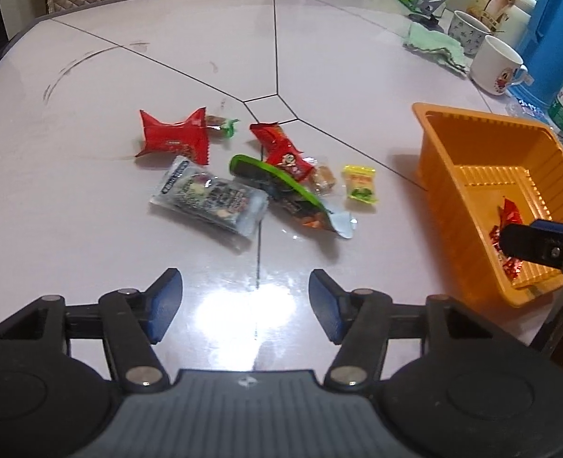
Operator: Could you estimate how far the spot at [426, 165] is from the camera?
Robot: The spot at [426, 165] sits about 13.0 inches away.
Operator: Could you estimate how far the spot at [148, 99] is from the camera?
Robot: The spot at [148, 99] sits about 13.3 inches away.
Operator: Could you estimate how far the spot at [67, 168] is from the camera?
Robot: The spot at [67, 168] sits about 10.7 inches away.
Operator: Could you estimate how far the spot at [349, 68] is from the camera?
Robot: The spot at [349, 68] sits about 17.4 inches away.
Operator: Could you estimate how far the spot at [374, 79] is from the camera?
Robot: The spot at [374, 79] sits about 17.4 inches away.
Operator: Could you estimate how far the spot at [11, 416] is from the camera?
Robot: The spot at [11, 416] sits about 1.6 inches away.
